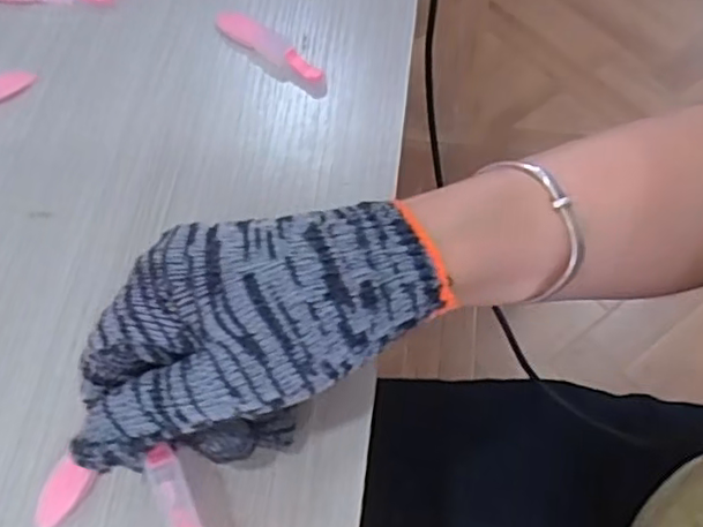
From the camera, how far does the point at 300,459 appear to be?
0.917 ft

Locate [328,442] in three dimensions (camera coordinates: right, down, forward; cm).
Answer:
(-0.9, 6.9, 28.2)

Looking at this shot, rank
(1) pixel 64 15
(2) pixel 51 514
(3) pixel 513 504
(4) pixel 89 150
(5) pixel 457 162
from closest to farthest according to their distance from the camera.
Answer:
(2) pixel 51 514, (4) pixel 89 150, (1) pixel 64 15, (3) pixel 513 504, (5) pixel 457 162

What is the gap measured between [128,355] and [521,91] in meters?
1.194

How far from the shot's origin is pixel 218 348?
0.752ft

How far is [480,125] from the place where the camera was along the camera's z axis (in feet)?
4.250

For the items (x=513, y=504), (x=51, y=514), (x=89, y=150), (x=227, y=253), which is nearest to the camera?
(x=227, y=253)

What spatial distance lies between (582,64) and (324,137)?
44.32 inches

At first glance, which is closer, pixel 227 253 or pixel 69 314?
pixel 227 253

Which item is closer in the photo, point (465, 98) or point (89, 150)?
point (89, 150)

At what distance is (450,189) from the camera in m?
0.277

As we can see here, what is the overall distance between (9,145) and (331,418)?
8.34 inches

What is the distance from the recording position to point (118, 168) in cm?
34.7

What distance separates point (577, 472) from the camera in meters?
0.433

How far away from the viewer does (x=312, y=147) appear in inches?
14.19

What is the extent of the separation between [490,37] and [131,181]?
3.686ft

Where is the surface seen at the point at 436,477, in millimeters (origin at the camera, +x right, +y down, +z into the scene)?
(51, 128, 442)

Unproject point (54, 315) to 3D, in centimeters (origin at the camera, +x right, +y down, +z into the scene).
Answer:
(-12.6, 2.2, 30.6)

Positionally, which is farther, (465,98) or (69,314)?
(465,98)

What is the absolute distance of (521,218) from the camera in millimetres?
269

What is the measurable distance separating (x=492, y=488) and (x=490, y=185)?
9.07 inches

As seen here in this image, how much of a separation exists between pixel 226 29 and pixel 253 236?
194mm

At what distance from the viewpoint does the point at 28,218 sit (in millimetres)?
331
